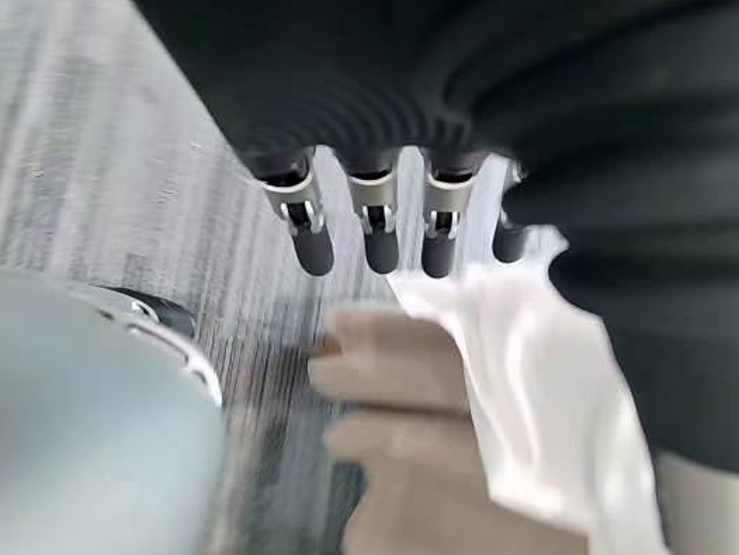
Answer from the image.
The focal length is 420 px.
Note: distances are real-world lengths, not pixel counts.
Input: Please compute the straight-line distance between pixel [316, 134] and pixel [245, 427].
Output: Around 55 centimetres
Input: is pixel [322, 269] nearer to camera compared to pixel [596, 221]
(Y/N)
Output: N
Input: Depth of pixel [436, 63] from the viewer?
Output: Around 6 centimetres
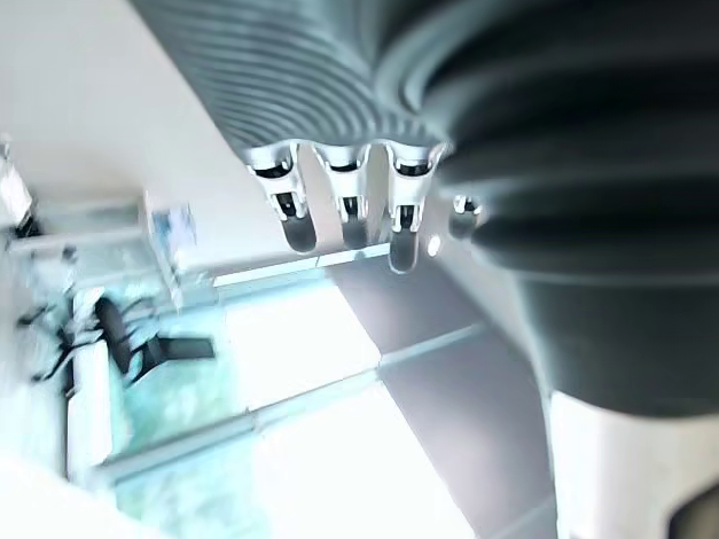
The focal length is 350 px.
Input: Please compute the straight-line distance between pixel [348, 218] and pixel [292, 45].
Output: Around 10 centimetres
Input: is pixel [598, 482] nearer to camera compared to pixel [348, 218]
(Y/N)
Output: Y
Input: Depth of pixel [250, 112] from the viewer?
Output: Around 8 centimetres
